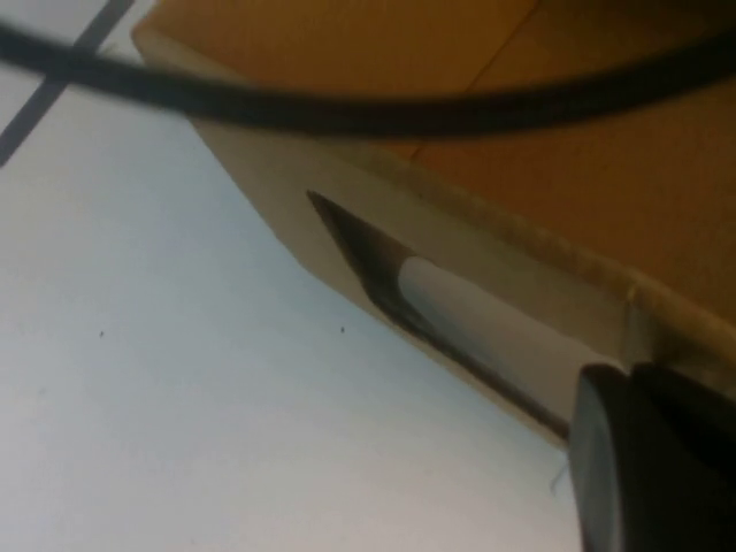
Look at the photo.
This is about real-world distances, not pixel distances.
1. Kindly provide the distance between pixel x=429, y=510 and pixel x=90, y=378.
Somewhere around 242 mm.
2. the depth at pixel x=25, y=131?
Maybe 584 mm.
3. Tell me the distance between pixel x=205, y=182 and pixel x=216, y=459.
Estimated: 213 mm.
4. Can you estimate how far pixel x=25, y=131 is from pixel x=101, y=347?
Around 227 mm.
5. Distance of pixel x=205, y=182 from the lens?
Its depth is about 523 mm.
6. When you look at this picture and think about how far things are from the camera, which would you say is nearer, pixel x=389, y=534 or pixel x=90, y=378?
I'd say pixel x=389, y=534.
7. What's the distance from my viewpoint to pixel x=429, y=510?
About 374 mm.
